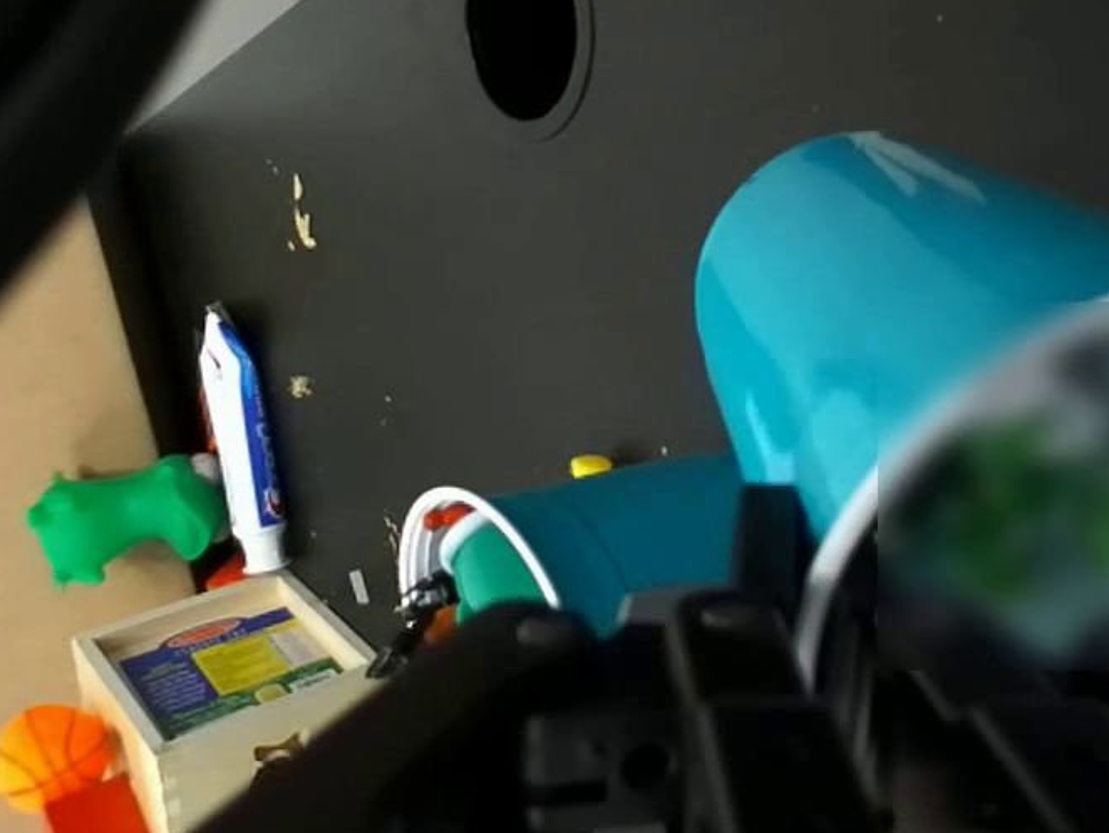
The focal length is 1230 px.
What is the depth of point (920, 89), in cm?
33.5
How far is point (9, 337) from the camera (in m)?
0.824
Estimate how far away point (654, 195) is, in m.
0.430
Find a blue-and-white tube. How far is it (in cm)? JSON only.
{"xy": [243, 433], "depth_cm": 76.7}
